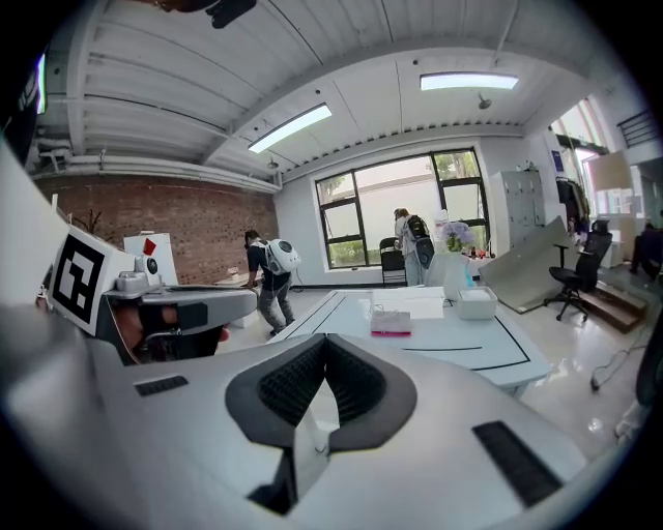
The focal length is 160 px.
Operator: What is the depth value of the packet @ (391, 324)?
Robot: About 18.1 inches
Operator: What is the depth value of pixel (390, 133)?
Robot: About 91.4 inches
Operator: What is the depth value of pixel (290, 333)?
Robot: About 21.7 inches
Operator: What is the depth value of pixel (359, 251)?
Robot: About 138.8 inches
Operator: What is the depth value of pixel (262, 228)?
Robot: About 137.1 inches
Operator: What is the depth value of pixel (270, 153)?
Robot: About 99.4 inches
